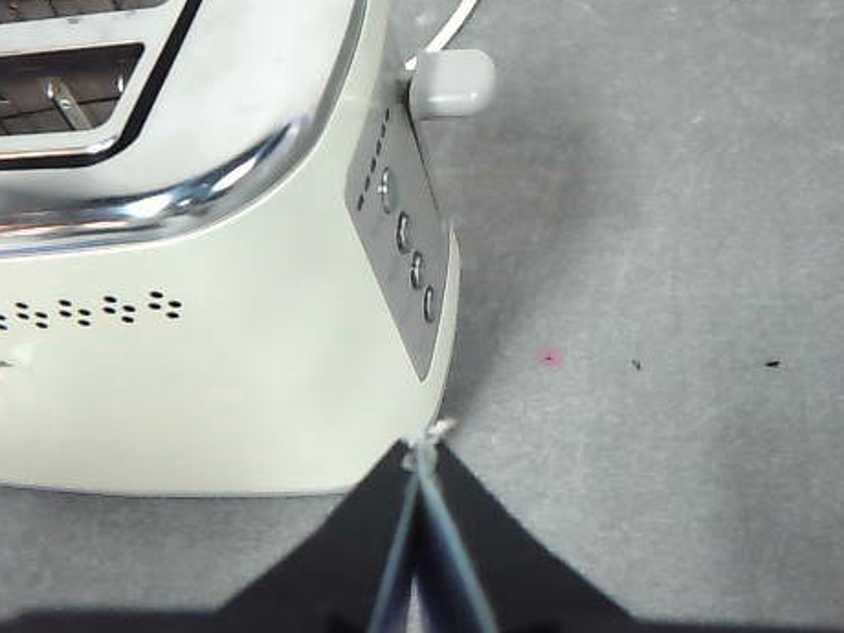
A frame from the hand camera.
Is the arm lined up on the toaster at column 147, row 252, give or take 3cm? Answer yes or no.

No.

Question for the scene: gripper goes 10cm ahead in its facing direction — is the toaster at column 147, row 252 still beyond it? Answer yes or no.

No.

